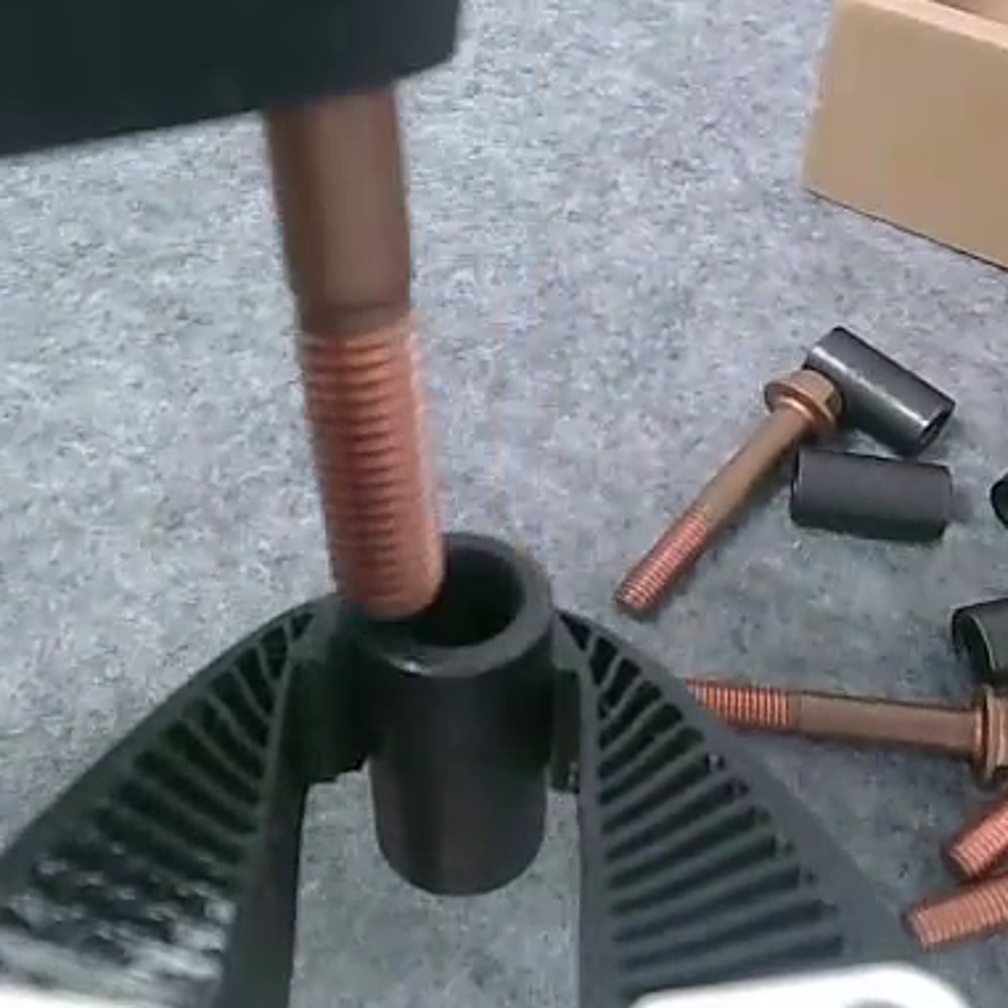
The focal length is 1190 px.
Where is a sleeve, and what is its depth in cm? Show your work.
Location: (456, 792)
Edge pixels: (365, 727), (554, 703)
Size in the image = sqrt((554 - 365)**2 + (727 - 703)**2) = 191 px
Actual size ~ 1.9 cm
Depth = focal length * actual size / size in the image = 1190 * 1.9 / 191 = 11.8 cm
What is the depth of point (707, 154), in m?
0.357
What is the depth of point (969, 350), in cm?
31.3
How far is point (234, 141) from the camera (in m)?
0.368
